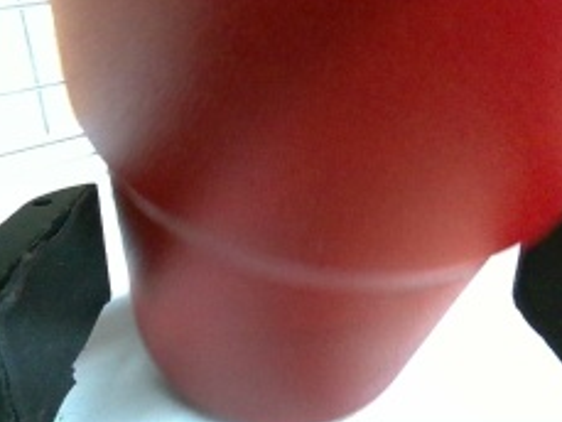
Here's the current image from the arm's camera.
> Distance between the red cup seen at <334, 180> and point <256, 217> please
about 1.1 cm
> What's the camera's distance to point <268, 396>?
about 10.4 cm
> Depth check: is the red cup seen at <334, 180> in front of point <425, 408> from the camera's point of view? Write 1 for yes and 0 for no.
1
